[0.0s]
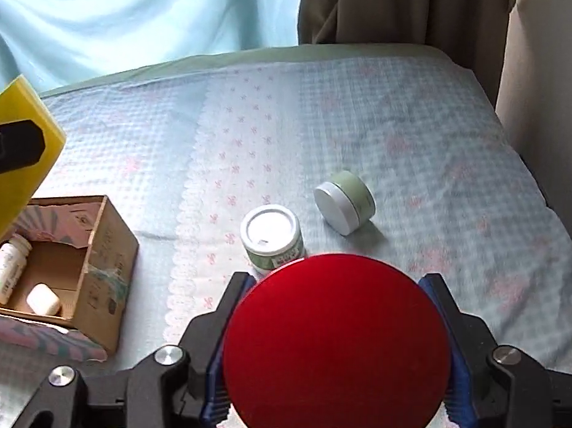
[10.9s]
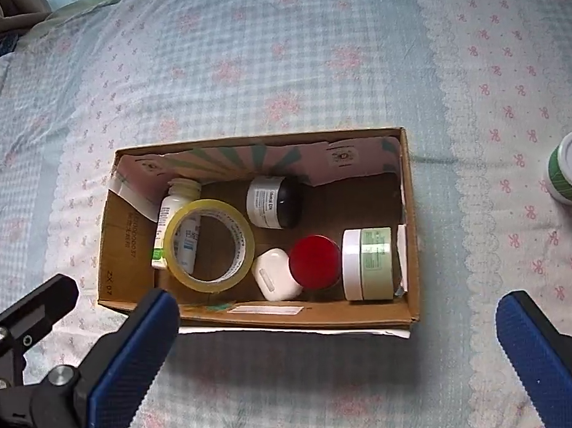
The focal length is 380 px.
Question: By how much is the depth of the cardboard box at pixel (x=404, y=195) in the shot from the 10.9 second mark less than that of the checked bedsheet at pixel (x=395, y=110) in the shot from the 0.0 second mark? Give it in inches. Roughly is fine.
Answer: 12

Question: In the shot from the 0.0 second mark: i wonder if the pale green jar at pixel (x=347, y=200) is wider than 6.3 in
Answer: no

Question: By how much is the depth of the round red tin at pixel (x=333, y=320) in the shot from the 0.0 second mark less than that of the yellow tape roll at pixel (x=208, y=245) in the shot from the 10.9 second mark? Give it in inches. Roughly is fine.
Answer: 13

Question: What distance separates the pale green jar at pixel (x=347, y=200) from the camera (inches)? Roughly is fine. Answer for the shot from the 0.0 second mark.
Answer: 17

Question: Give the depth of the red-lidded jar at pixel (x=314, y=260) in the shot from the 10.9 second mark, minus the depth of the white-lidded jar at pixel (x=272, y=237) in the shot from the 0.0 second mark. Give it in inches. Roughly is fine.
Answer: -2

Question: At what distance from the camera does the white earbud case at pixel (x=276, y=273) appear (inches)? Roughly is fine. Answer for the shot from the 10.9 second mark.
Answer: 15

